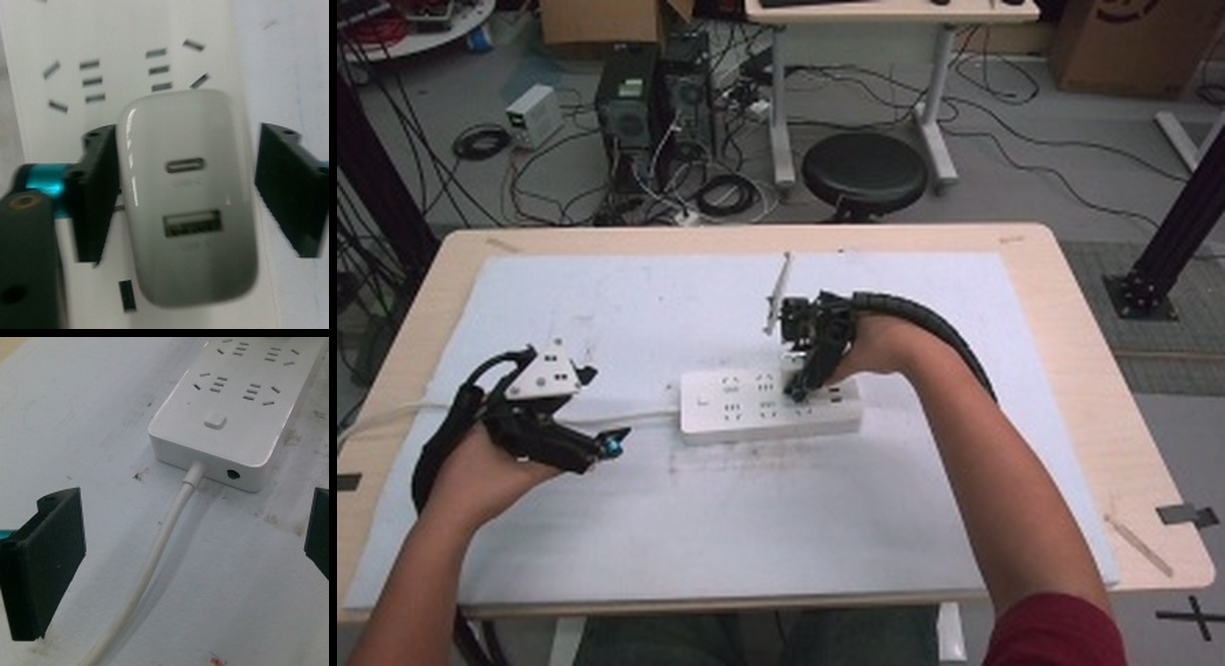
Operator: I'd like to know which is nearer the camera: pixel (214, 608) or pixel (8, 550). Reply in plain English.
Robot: Pixel (8, 550) is nearer the lens.
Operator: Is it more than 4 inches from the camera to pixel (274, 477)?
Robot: Yes
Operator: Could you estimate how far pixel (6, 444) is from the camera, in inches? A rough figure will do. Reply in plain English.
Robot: Approximately 11 inches.
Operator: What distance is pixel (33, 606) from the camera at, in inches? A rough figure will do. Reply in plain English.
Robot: Looks like 3 inches.
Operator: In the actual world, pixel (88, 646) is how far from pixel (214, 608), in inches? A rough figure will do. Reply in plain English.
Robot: I get 3 inches.
